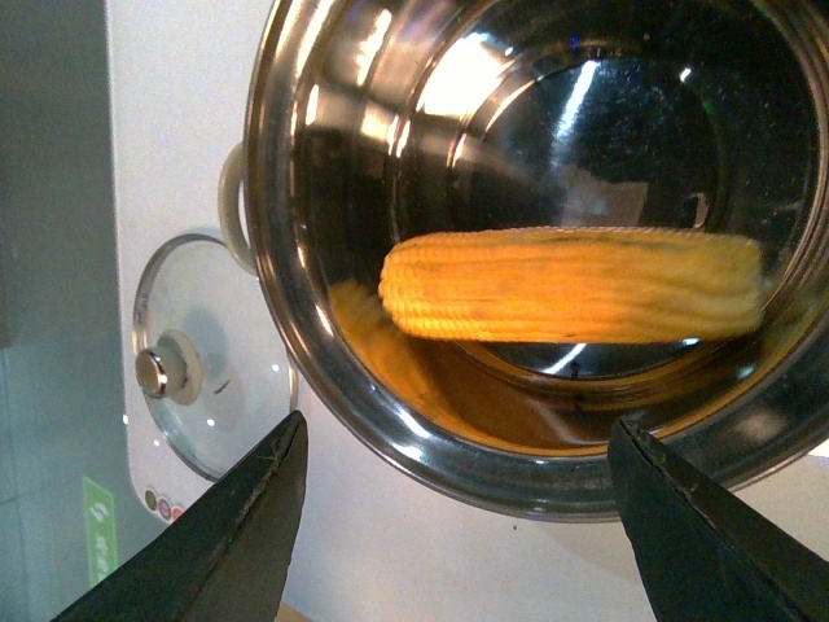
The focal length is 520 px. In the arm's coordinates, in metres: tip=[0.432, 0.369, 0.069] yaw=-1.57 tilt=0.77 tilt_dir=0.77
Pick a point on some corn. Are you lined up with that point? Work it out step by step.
Corn: at (536, 284)
Going straight down, the gripper lands at: (632, 366)
Offset right in the image: about -0.024 m
Offset up in the image: about 0.036 m
Image right, in the arm's axes = (cos(yaw), sin(yaw)) = (cos(-1.57), sin(-1.57)) = (0.001, -1.000)
Image up, in the arm's axes = (-sin(yaw), cos(yaw)) = (1.000, 0.001)
Move = offset right * image right + offset up * image up = -0.024 * (0.001, -1.000) + 0.036 * (1.000, 0.001) = (0.036, 0.024) m
New position = tip + move = (0.432, 0.369) + (0.036, 0.024) = (0.468, 0.393) m
Length of the move = sqrt(0.036^2 + 0.024^2) = 0.043 m
Lined up (within 0.02 m)? 0.043 >= 0.02, so no
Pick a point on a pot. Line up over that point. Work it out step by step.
Pot: at (407, 117)
Going straight down, the gripper lands at: (632, 366)
Offset right in the image: about -0.106 m
Offset up in the image: about 0.127 m
Image right, in the arm's axes = (cos(yaw), sin(yaw)) = (cos(-1.57), sin(-1.57)) = (0.001, -1.000)
Image up, in the arm's axes = (-sin(yaw), cos(yaw)) = (1.000, 0.001)
Move = offset right * image right + offset up * image up = -0.106 * (0.001, -1.000) + 0.127 * (1.000, 0.001) = (0.127, 0.106) m
New position = tip + move = (0.432, 0.369) + (0.127, 0.106) = (0.559, 0.475) m
Length of the move = sqrt(0.127^2 + 0.106^2) = 0.165 m
Lined up before moving (within 0.02 m)? 0.165 >= 0.02, so no
